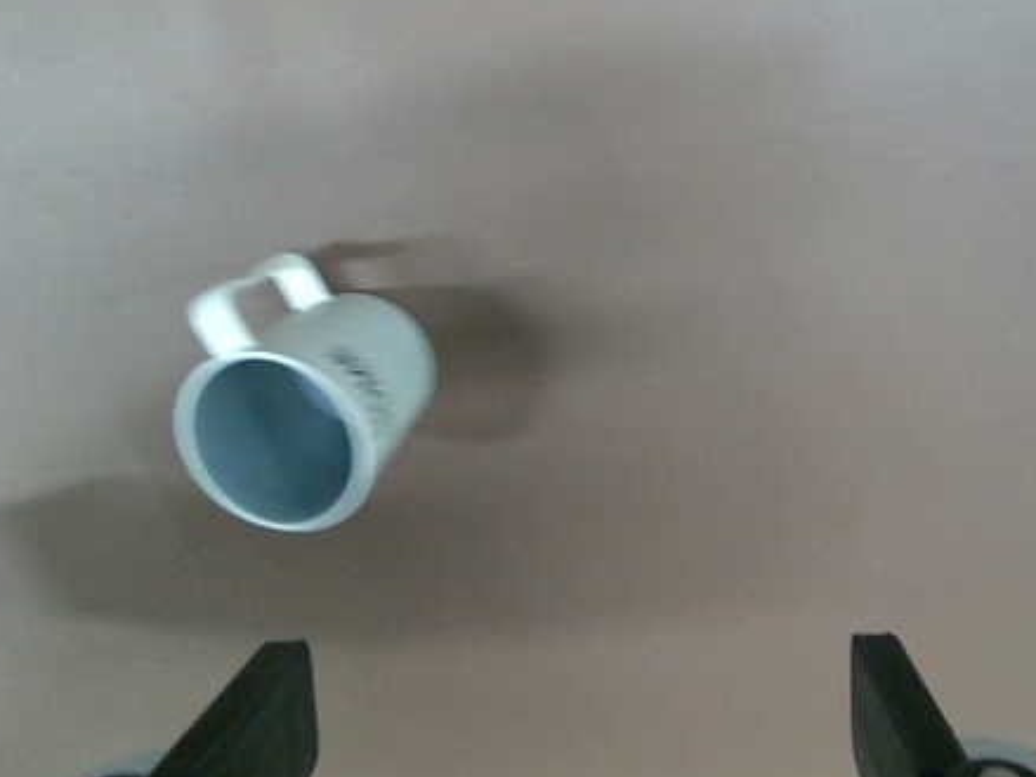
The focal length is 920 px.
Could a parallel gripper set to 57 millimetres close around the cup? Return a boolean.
False
